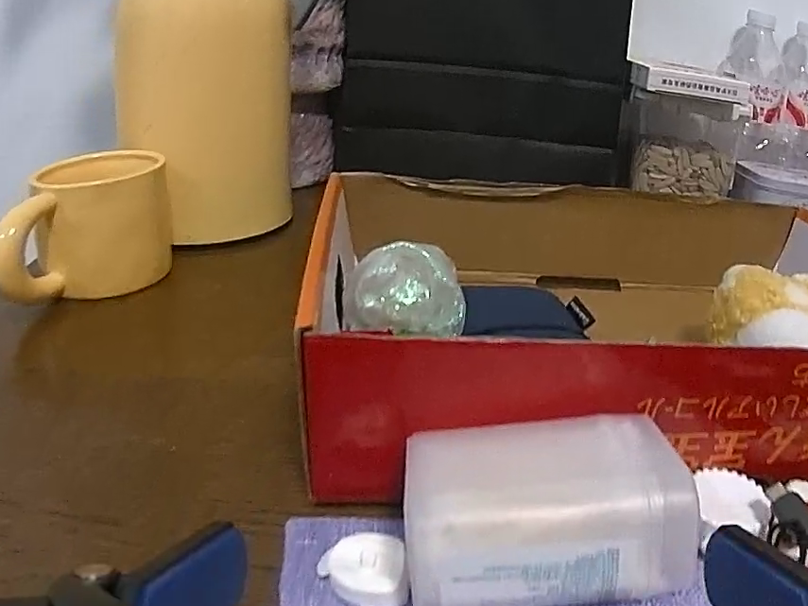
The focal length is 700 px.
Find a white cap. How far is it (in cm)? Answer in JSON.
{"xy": [363, 566], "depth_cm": 21.5}
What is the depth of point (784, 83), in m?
0.669
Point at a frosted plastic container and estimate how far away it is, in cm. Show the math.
Pixel: (558, 510)
Endpoints: (404, 528), (697, 499)
Apparent size = √((697 − 404)² + (528 − 499)²) = 294 px
Real size ≈ 8.2 cm
Distance from the camera = focal length × real size / apparent size = 700 × 8.2 / 294 = 19.5 cm
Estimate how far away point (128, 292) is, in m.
0.406
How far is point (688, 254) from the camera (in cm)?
47.0
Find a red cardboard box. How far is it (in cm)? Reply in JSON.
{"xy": [646, 259], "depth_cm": 46.9}
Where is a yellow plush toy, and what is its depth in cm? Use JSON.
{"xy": [762, 306], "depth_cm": 33.7}
